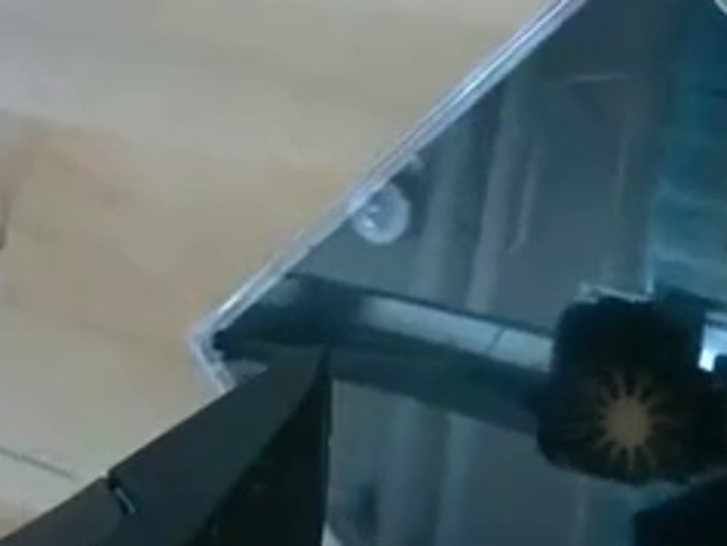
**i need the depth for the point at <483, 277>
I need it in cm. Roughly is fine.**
About 19 cm.

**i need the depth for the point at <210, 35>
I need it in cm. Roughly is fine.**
About 22 cm.

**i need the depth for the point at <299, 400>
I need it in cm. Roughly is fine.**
About 9 cm.

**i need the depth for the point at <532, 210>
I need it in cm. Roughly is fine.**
About 19 cm.

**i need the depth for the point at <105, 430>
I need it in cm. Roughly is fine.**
About 24 cm.

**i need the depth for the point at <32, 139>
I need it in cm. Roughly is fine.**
About 24 cm.

